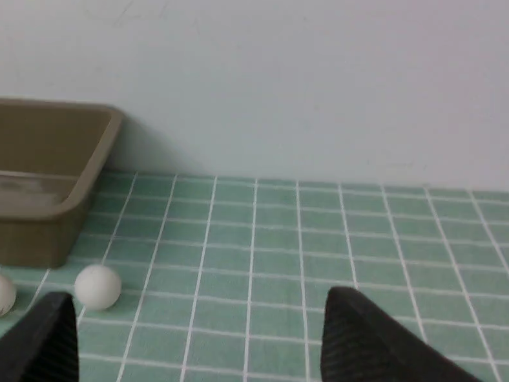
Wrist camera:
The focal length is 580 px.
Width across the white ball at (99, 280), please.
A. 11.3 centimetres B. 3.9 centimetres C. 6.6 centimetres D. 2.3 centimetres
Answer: B. 3.9 centimetres
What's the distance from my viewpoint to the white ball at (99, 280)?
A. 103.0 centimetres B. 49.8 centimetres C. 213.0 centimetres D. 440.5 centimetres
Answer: B. 49.8 centimetres
